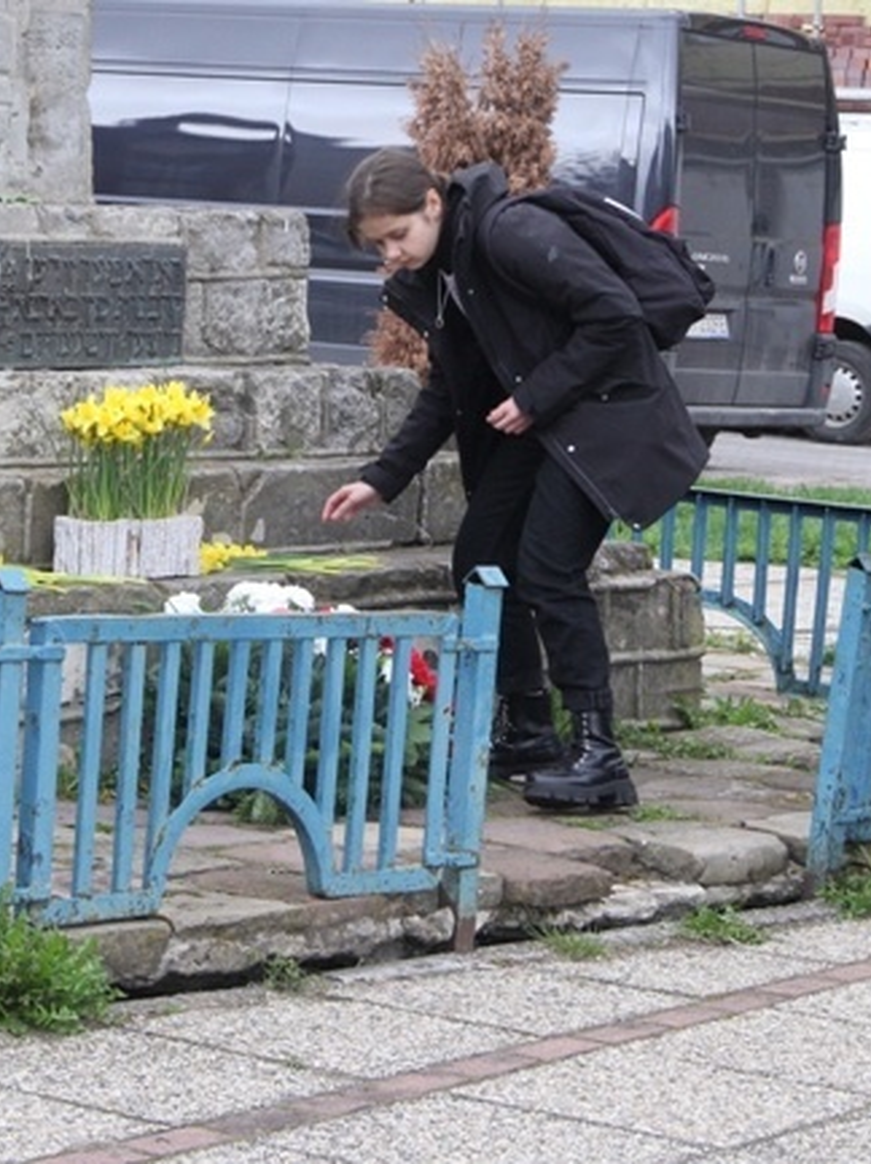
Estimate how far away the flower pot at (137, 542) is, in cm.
1084.2
